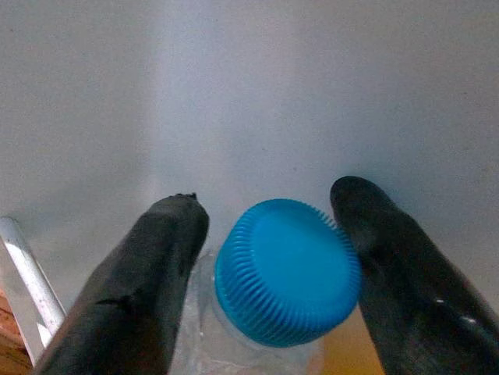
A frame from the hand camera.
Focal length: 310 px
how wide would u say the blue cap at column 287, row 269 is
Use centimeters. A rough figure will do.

~4 cm

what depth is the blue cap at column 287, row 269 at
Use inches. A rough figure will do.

~3 in

